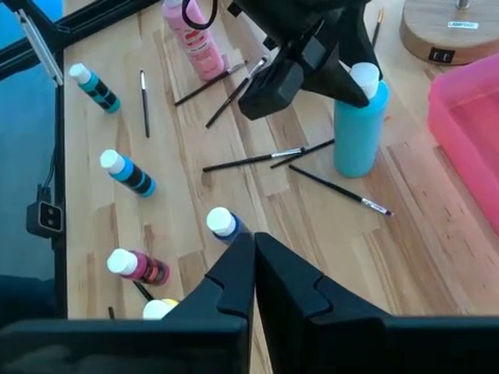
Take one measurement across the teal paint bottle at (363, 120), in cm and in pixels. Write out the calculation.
Real size ≈ 4.8 cm
Edges: (335, 115), (382, 125)
Apparent size = √((382 − 335)² + (125 − 115)²) = 48 px
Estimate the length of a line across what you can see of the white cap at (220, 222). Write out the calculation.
Real size ≈ 2.7 cm
Edges: (212, 231), (230, 213)
Apparent size = √((230 − 212)² + (231 − 213)²) = 25 px
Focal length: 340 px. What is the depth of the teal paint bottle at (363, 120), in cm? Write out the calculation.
Distance = focal length × real size ÷ apparent size = 340 × 4.8 ÷ 48 = 34.0 cm
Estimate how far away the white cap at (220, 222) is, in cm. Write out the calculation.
Distance = focal length × real size ÷ apparent size = 340 × 2.7 ÷ 25 = 36.7 cm
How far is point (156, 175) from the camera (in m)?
0.532
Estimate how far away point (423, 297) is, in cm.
36.0
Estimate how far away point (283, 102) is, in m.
0.243
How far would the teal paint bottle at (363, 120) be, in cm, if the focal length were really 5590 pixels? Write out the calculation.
Distance = focal length × real size ÷ apparent size = 5590 × 4.8 ÷ 48 = 559.0 cm
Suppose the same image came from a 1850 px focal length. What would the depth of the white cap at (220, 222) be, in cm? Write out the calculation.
Distance = focal length × real size ÷ apparent size = 1850 × 2.7 ÷ 25 = 199.8 cm
